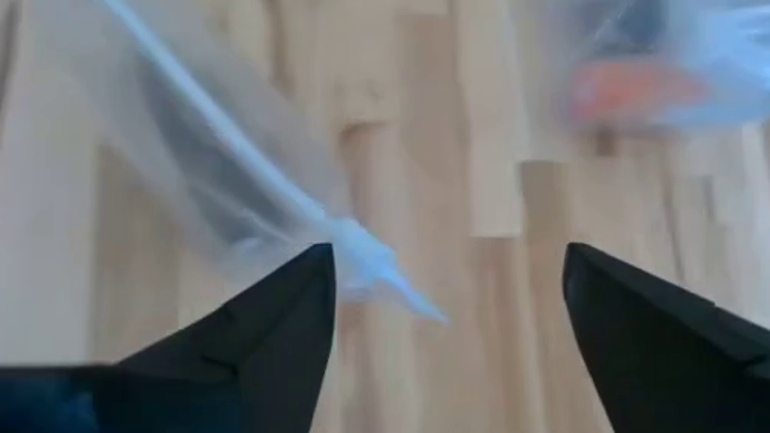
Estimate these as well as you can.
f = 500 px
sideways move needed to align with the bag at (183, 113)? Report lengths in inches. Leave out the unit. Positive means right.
-5.7
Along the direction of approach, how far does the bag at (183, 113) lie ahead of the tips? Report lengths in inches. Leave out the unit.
7.7
